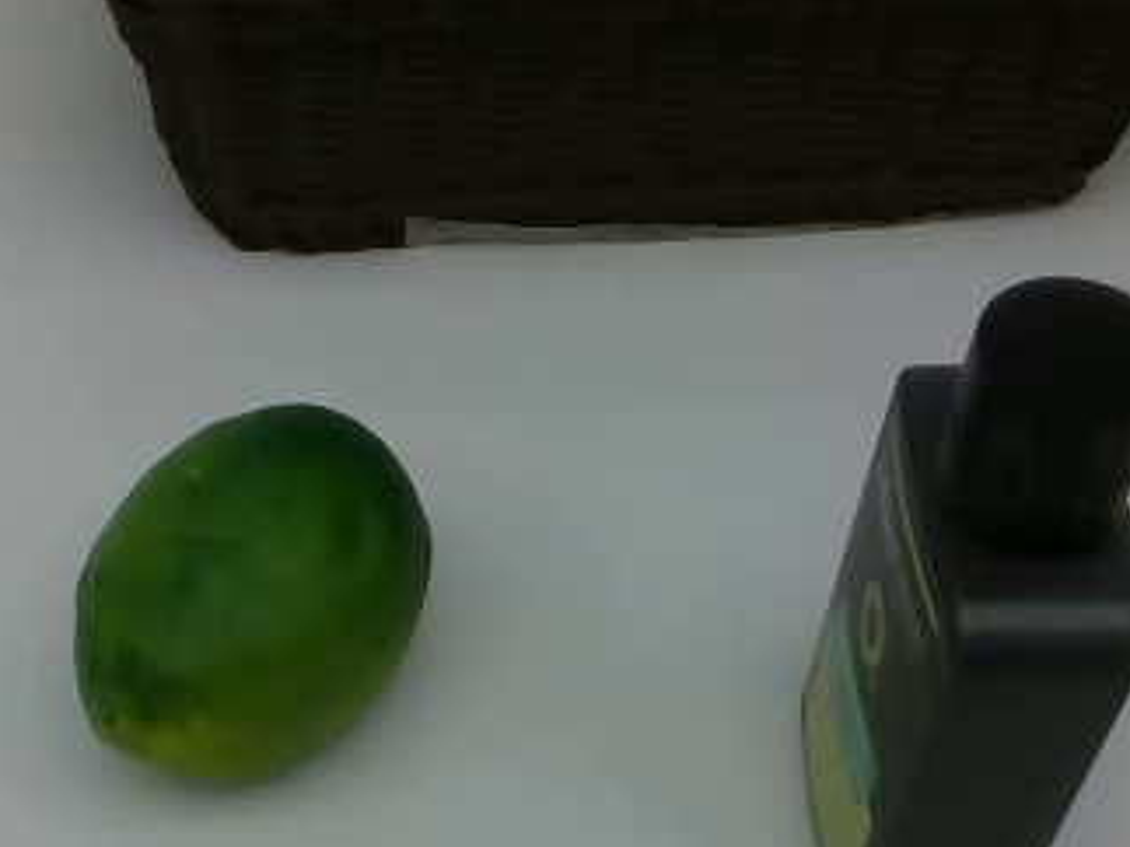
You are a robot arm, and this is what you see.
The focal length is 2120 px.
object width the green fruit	6 cm
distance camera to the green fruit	39 cm
